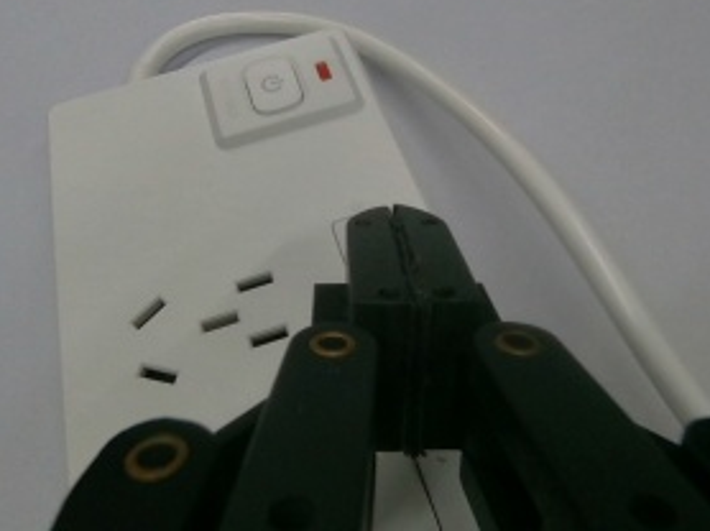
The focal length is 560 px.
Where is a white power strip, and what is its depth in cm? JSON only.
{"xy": [210, 187], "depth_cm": 13.3}
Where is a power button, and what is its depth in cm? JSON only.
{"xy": [274, 88], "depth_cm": 14.4}
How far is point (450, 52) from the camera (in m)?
0.184
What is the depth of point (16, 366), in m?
0.140
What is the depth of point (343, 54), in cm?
15.2
